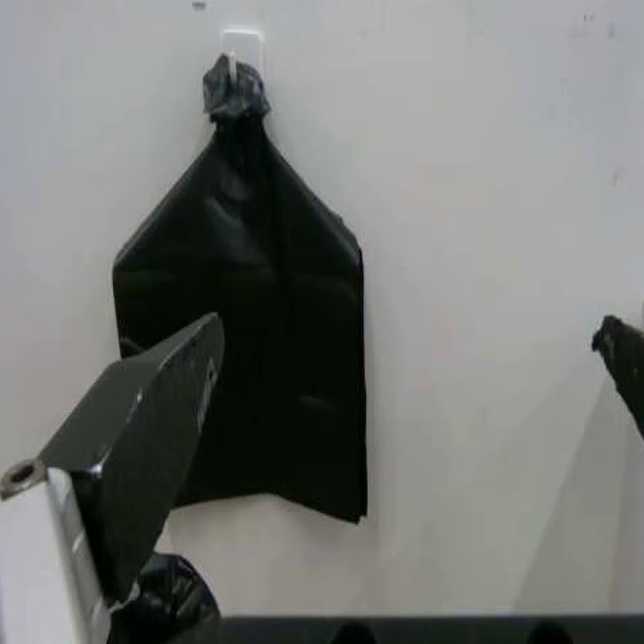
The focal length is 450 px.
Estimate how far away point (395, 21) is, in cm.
51.5
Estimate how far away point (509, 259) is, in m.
0.555
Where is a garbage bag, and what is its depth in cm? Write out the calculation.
Location: (244, 245)
Endpoints: (115, 292), (362, 287)
Size in pixels = √((362 - 115)² + (292 - 287)²) = 247 px
Actual size ≈ 29.1 cm
Distance from the camera = focal length × actual size / size in pixels = 450 × 29.1 / 247 = 53.0 cm
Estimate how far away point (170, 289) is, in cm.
52.9
